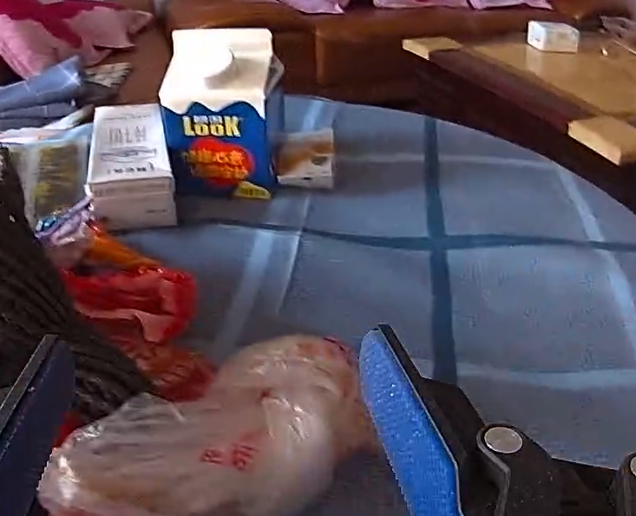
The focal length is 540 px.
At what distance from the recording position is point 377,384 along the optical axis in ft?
0.366

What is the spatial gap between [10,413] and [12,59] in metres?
1.493

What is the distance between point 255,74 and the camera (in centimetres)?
31.8

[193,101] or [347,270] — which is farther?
[193,101]

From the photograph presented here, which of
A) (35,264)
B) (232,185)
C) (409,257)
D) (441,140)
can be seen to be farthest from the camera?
(441,140)

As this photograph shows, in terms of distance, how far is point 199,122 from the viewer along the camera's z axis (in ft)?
1.084

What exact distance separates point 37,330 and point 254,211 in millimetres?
195

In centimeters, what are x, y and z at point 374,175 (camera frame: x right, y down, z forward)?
(4.0, -5.7, 37.1)

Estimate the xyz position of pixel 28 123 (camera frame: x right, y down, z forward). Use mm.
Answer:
(-554, -256, 902)

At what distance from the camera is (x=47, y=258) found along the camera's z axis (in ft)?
0.556

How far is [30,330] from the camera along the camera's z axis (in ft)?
0.519

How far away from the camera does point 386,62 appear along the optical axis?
6.071 ft

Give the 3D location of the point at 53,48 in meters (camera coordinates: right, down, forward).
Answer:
(-0.739, -0.593, 1.305)

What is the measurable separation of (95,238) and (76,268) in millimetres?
24

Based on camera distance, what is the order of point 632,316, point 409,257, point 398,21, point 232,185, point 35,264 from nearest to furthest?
point 35,264
point 632,316
point 409,257
point 232,185
point 398,21

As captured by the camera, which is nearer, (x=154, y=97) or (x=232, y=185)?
(x=232, y=185)

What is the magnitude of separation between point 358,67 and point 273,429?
1845 millimetres

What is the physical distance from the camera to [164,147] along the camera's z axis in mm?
339

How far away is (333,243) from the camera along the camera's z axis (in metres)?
0.310

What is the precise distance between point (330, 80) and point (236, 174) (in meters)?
1.619

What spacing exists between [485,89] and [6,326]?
3.780 ft

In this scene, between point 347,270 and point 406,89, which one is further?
point 406,89

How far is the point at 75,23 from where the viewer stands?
4.960 feet
